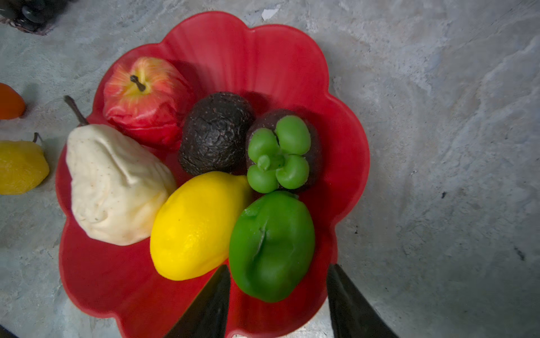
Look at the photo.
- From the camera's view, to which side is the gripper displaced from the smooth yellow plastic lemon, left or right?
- right
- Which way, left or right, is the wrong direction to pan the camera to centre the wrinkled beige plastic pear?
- right
